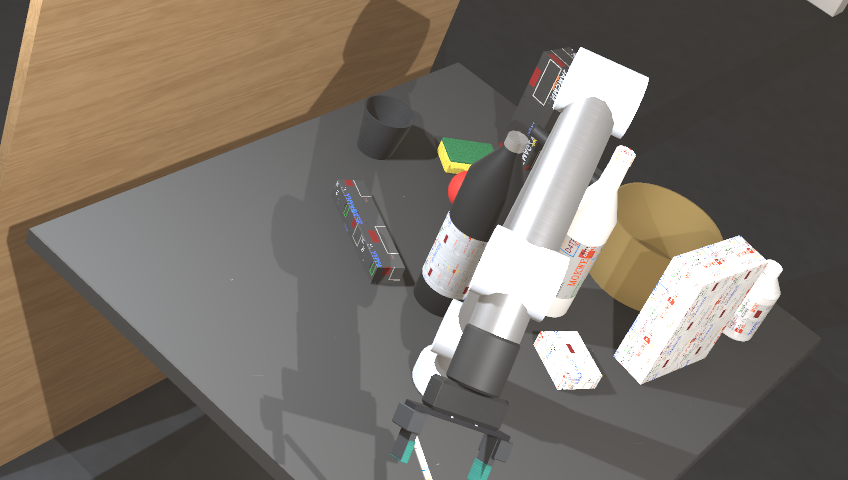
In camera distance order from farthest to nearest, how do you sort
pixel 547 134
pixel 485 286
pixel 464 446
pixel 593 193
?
pixel 547 134, pixel 593 193, pixel 464 446, pixel 485 286

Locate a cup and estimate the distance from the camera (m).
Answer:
[383, 126], 2.286 m

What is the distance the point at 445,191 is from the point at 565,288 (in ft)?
1.004

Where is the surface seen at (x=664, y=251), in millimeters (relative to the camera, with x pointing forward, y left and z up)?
(2420, -413, -20)

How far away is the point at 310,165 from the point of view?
2265mm

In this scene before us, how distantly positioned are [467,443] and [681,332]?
0.393 meters

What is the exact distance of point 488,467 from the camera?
1.541 meters

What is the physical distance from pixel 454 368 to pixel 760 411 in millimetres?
1932

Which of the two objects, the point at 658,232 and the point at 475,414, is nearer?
the point at 475,414

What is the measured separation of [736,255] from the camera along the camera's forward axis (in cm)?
210.0

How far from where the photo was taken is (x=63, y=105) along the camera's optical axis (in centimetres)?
191.0

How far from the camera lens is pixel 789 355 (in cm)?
232.8

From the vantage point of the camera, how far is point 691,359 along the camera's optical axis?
2204mm

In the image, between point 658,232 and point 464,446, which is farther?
point 658,232

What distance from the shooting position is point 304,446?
1.805 meters

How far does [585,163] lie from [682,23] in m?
3.291

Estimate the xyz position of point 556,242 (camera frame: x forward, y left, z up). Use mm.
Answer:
(1524, -143, -3)

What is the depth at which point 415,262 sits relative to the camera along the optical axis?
217.0 cm

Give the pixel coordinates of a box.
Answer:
(367, 232)
